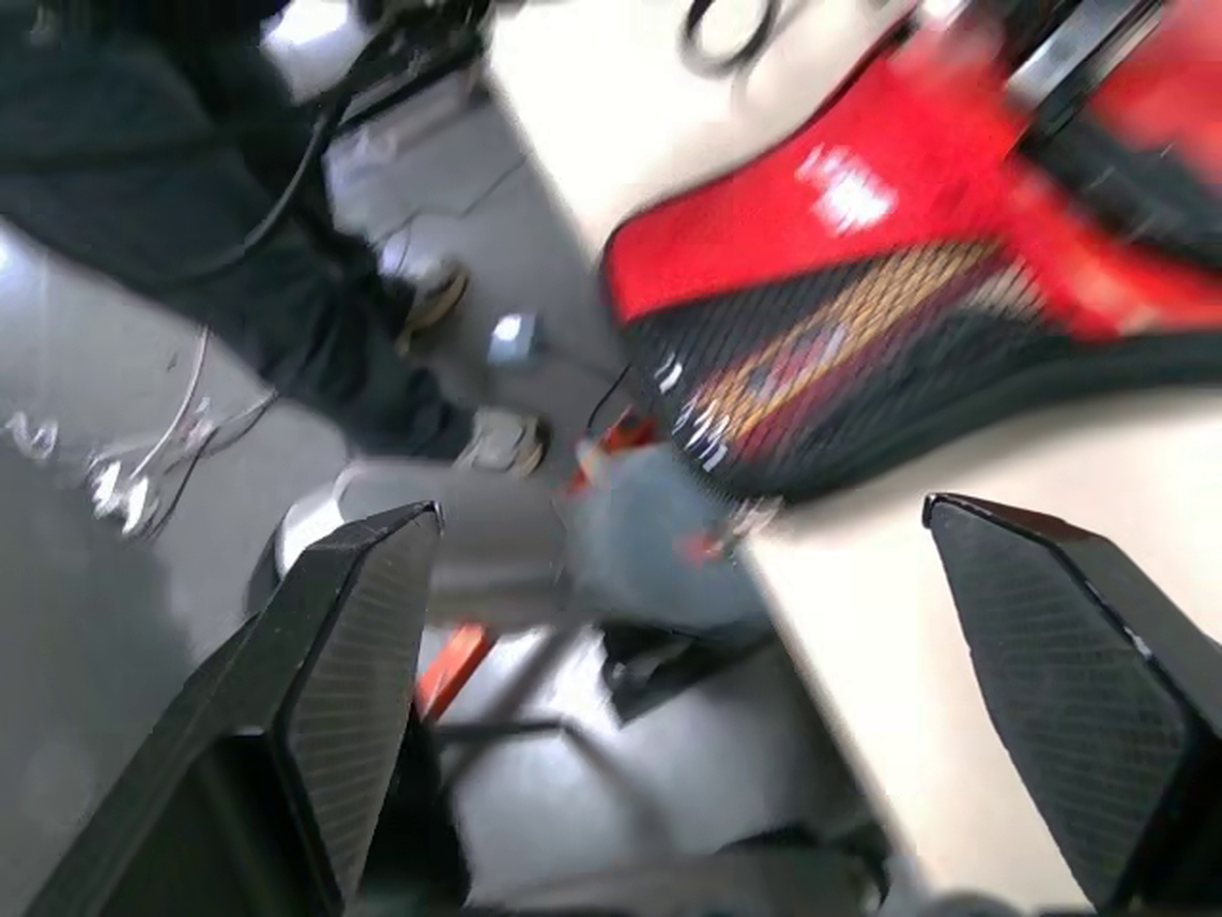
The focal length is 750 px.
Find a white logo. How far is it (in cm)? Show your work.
Pixel: (854, 201)
Opposite edges: (819, 215), (867, 166)
Size in pixels = sqrt((867 - 819)^2 + (215 - 166)^2) = 69 px
True size: about 2.2 cm
Distance = focal length * true size / size in pixels = 750 * 2.2 / 69 = 23.9 cm
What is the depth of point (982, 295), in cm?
20.6
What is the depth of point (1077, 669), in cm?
7.2
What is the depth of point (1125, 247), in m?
0.201
